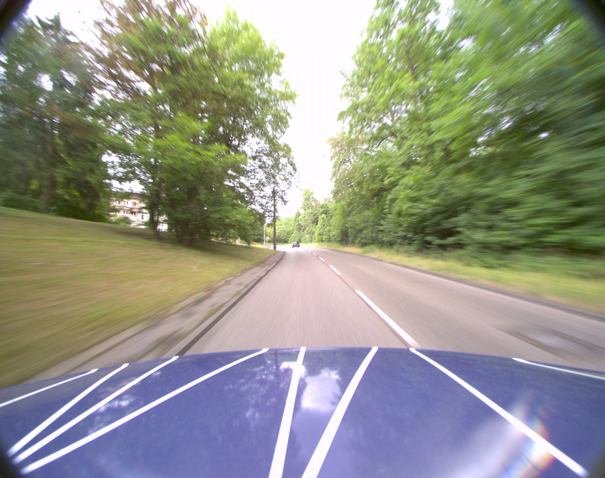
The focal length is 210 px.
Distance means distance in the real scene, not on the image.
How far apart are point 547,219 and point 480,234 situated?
1986mm

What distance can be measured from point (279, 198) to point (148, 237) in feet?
42.8

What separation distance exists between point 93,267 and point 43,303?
101 inches

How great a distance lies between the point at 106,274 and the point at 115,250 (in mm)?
2942

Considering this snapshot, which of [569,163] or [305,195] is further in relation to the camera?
[305,195]

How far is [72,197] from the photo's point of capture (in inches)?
845

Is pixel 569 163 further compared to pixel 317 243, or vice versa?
pixel 317 243

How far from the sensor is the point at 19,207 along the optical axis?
636 inches

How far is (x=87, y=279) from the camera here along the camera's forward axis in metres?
5.23

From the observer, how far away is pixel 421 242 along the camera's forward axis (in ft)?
39.1

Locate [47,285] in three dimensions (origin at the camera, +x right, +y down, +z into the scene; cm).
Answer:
(-529, 92, 439)

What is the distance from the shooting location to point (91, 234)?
964 centimetres

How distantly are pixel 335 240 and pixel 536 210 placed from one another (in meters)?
29.3

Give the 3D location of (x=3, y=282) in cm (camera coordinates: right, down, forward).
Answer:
(-581, 80, 411)

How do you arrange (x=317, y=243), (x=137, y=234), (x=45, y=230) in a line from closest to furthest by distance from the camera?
(x=45, y=230)
(x=137, y=234)
(x=317, y=243)

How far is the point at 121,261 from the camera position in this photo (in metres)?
7.24

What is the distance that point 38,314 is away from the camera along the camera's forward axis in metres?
3.53

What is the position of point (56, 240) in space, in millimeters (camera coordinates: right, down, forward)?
(-8502, -38, 7319)

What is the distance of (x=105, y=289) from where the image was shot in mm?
5076

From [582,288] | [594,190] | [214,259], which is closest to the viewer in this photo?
[594,190]

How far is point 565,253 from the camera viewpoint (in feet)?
17.8

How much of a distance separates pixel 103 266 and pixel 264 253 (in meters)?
16.1
